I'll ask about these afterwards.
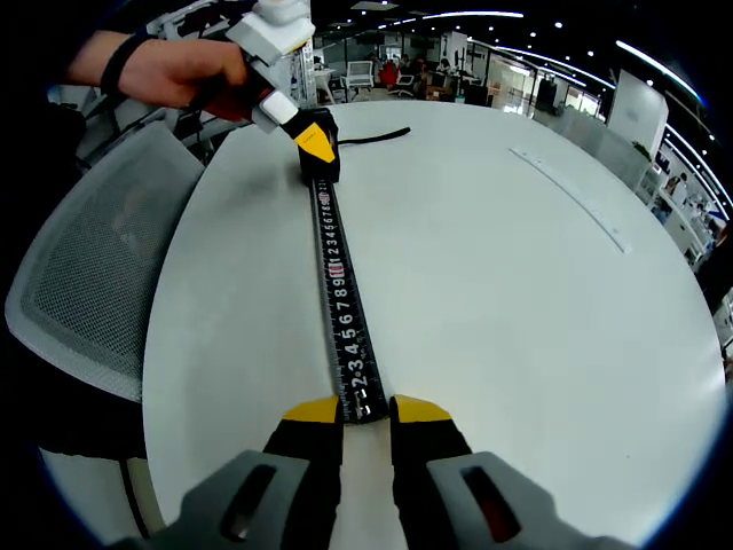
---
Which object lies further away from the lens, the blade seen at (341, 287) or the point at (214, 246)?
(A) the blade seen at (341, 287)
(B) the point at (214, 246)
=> (B) the point at (214, 246)
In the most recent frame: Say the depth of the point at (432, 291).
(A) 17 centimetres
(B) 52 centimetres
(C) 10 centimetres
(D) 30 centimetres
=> (A) 17 centimetres
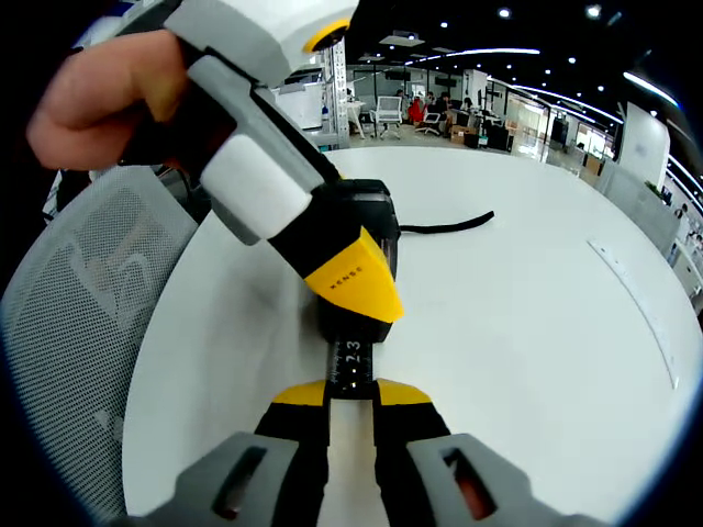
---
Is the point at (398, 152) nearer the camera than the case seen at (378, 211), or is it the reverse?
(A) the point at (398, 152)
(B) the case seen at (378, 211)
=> (B) the case seen at (378, 211)
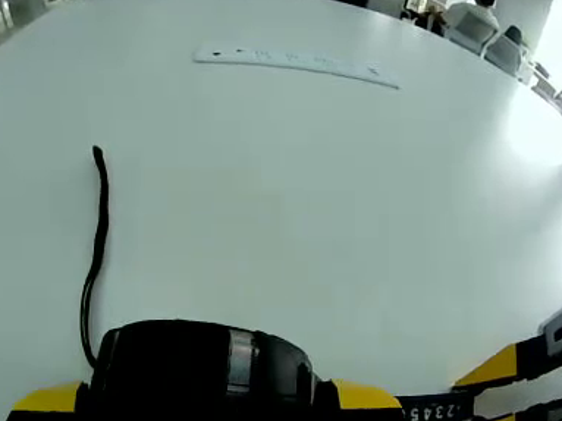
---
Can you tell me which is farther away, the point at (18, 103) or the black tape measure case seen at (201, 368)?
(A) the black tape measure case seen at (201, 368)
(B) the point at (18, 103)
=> (B) the point at (18, 103)
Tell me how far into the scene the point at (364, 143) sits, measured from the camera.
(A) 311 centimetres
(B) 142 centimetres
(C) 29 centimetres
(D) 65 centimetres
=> (C) 29 centimetres
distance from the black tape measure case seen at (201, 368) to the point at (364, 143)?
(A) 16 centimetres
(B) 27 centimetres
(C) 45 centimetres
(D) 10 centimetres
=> (B) 27 centimetres
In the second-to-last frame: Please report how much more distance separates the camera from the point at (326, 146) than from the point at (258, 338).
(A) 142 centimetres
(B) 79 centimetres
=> (B) 79 centimetres
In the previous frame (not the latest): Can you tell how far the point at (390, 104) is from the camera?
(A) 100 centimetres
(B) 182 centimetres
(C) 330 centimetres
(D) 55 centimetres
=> (C) 330 centimetres
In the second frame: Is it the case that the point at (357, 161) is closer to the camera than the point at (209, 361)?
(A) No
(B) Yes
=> (A) No
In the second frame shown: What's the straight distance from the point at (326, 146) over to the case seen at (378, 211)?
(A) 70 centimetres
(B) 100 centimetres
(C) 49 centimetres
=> (B) 100 centimetres
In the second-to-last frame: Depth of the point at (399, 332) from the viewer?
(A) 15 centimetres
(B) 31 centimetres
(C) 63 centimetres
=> (A) 15 centimetres
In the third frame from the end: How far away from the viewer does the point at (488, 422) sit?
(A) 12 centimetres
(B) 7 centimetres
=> (A) 12 centimetres
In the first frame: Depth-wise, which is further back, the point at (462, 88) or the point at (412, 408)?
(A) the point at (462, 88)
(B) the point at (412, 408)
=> (A) the point at (462, 88)
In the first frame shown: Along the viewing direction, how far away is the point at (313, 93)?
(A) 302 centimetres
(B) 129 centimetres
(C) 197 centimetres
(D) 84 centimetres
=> (D) 84 centimetres
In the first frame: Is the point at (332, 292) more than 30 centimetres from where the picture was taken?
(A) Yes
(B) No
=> (B) No
